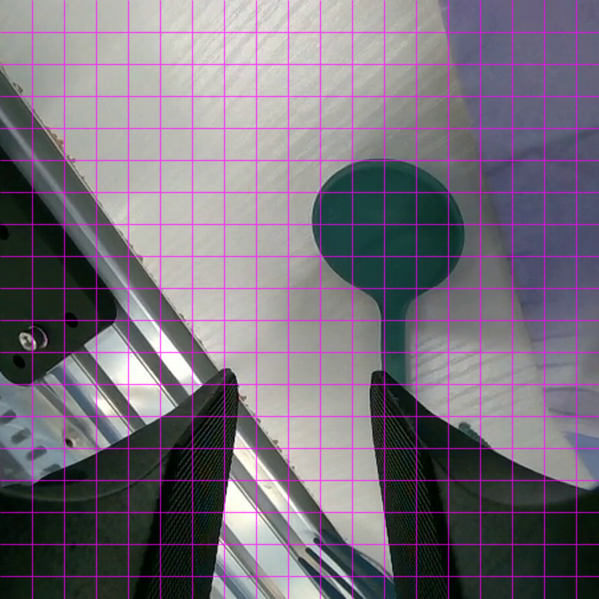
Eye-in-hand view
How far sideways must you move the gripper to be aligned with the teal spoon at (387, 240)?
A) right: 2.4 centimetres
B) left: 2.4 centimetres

A

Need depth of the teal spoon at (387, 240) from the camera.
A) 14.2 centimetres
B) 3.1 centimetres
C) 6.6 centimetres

A

